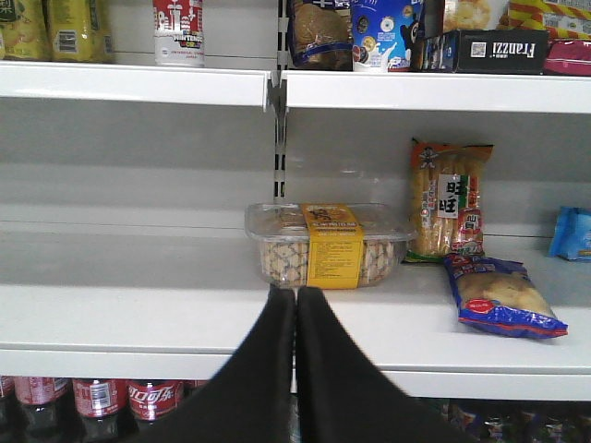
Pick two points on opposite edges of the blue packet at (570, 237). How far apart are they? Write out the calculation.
Real size ≈ 8.7 cm
Endpoints: (569, 259), (572, 207)
Apparent size = sqrt((572 - 569)^2 + (259 - 207)^2) = 52 px
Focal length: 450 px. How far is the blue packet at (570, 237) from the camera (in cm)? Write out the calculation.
Depth = focal length * real size / apparent size = 450 * 8.7 / 52 = 75.3 cm
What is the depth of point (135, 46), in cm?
72.8
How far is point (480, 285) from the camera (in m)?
0.59
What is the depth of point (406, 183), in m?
0.79
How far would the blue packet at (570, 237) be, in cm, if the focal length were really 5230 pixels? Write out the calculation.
Depth = focal length * real size / apparent size = 5230 * 8.7 / 52 = 875.0 cm
